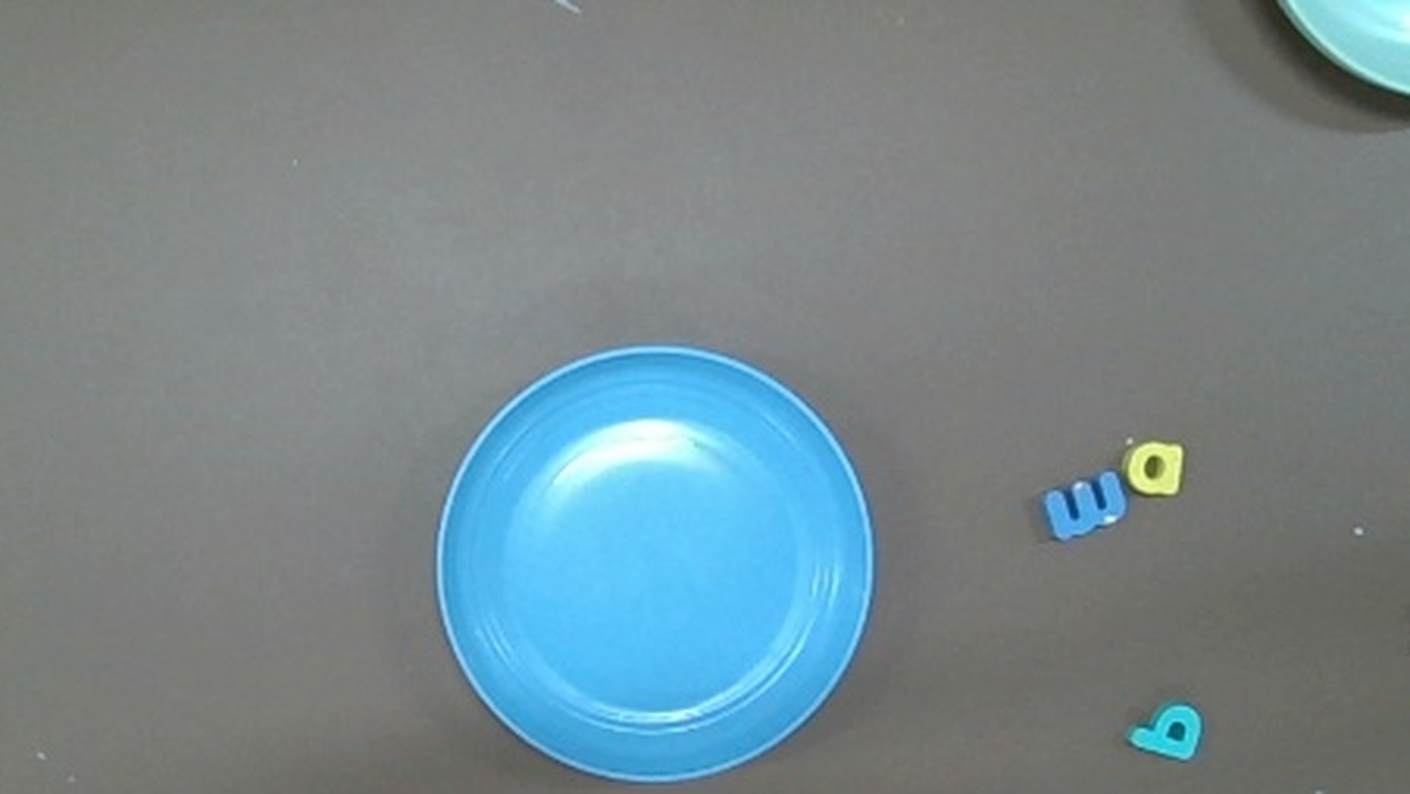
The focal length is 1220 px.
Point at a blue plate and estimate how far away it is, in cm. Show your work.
Position in the image: (654, 564)
Endpoints: (500, 718), (809, 409)
Apparent size = sqrt((809 - 500)^2 + (718 - 409)^2) = 437 px
Actual size: about 19.9 cm
Depth = focal length * actual size / apparent size = 1220 * 19.9 / 437 = 55.6 cm
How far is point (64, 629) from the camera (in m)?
0.569
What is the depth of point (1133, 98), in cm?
56.4
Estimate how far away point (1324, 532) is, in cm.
58.0
